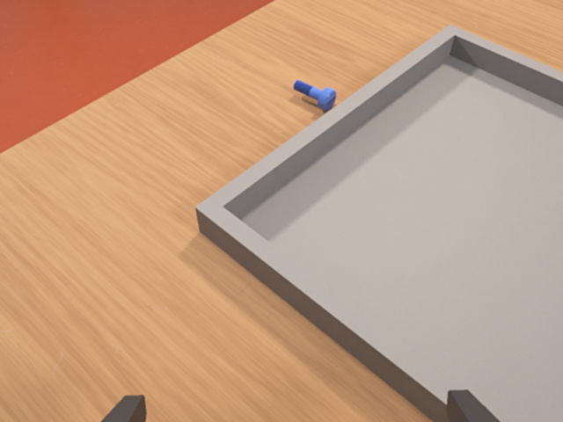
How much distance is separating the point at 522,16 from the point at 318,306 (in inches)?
10.41

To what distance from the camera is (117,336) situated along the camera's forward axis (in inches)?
8.02

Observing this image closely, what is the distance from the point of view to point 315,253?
0.225 meters

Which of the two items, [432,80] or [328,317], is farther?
[432,80]

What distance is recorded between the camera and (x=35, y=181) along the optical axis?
0.838ft

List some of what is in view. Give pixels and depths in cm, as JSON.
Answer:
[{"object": "bolt", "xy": [321, 97], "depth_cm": 28.2}]

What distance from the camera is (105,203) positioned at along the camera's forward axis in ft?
0.809

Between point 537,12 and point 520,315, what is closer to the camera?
point 520,315

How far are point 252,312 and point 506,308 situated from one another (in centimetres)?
9.6

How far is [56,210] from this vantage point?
0.800ft

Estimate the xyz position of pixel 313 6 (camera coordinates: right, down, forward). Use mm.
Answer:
(21, -134, 360)

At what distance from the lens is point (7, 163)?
26.3 centimetres

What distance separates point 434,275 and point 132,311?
0.118 meters

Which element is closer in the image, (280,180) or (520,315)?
(520,315)

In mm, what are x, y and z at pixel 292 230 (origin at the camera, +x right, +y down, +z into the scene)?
(5, 8, 233)

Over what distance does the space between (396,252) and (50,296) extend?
5.45 inches

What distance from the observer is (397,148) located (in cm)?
26.7

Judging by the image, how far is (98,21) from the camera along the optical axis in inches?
74.43
